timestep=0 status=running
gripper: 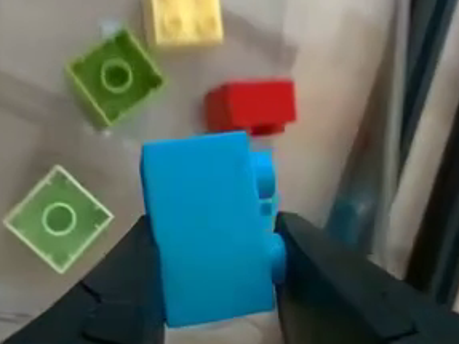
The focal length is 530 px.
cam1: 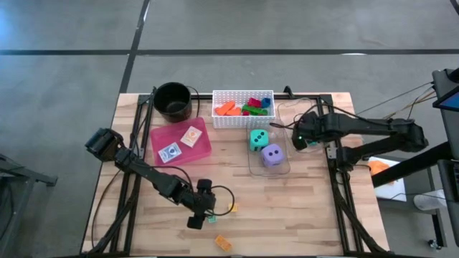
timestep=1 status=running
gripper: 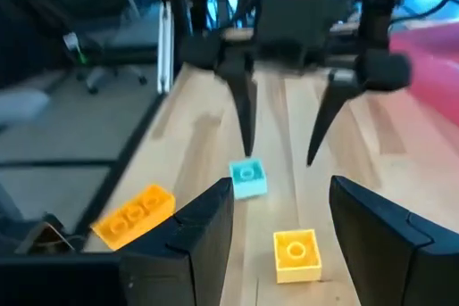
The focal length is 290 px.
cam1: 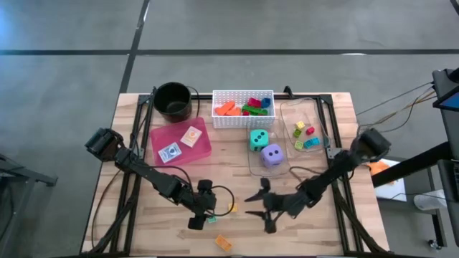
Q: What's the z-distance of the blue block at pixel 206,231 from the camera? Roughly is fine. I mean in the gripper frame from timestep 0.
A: I'd say 4 inches.
